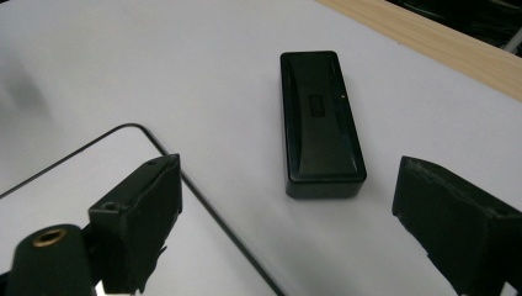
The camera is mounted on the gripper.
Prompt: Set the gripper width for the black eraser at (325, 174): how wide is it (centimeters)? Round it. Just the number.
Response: 5

